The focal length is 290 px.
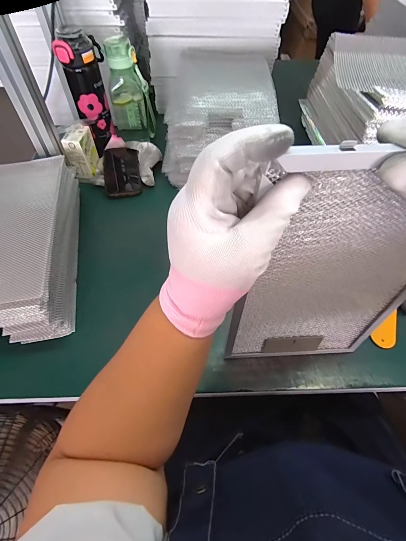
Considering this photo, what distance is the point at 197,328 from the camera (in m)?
0.213

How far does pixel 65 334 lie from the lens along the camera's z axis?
1.502 feet

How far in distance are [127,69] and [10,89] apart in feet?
0.836

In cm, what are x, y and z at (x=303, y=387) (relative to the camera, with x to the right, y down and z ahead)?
(15.0, 17.5, 42.6)

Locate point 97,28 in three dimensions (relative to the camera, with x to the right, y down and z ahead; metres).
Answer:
(-0.244, -0.557, 0.658)

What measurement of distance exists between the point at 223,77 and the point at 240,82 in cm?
4.6

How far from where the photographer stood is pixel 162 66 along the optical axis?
30.03 inches

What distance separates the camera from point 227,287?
18.9 centimetres

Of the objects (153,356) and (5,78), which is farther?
(5,78)

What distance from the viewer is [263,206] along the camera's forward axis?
0.181 metres

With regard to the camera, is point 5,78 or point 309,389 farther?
point 5,78

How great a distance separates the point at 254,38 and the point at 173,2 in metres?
0.215

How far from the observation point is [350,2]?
53.82 inches

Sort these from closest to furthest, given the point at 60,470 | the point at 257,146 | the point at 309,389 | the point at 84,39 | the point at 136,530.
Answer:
1. the point at 257,146
2. the point at 136,530
3. the point at 60,470
4. the point at 309,389
5. the point at 84,39

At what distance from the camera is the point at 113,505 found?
0.649 feet

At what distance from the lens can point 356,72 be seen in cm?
59.7

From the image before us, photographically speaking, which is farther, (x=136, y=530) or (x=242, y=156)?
(x=136, y=530)

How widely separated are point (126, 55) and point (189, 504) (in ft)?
2.474

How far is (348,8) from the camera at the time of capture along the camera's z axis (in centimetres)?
139.0

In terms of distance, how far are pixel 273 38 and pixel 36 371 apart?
0.929 meters

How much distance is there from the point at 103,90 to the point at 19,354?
1.899 ft

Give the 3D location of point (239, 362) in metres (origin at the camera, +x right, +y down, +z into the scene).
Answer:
(0.058, 0.145, 0.447)

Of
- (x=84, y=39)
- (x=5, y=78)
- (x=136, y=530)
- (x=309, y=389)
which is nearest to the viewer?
(x=136, y=530)
